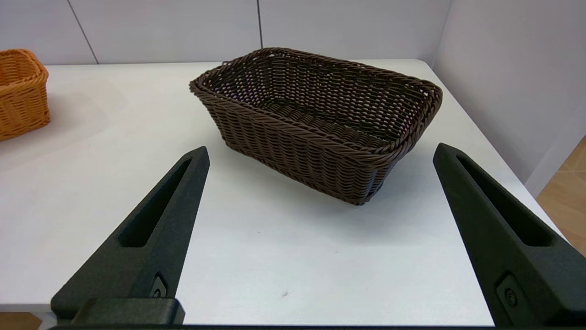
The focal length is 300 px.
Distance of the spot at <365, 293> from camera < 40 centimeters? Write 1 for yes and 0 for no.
1
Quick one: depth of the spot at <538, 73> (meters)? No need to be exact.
Roughly 0.39 meters
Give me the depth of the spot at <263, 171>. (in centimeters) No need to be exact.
Roughly 40 centimeters
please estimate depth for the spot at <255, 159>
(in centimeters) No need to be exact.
Roughly 42 centimeters
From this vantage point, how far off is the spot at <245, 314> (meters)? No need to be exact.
Roughly 0.26 meters
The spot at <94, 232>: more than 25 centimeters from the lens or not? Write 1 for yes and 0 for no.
1
